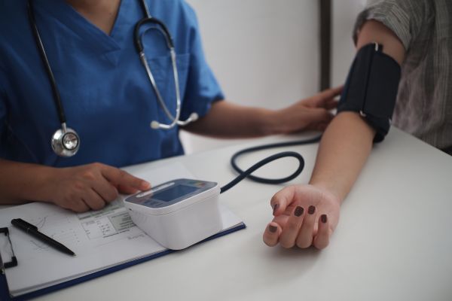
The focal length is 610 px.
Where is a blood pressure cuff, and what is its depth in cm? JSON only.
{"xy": [372, 88], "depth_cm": 103.6}
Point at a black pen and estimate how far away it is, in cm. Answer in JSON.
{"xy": [40, 235], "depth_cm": 85.4}
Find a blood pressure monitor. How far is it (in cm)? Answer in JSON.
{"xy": [177, 212], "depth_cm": 80.3}
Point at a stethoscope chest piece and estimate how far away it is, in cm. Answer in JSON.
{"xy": [65, 142], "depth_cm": 100.1}
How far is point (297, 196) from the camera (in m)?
0.84
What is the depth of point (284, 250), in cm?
81.5
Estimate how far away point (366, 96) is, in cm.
103.8
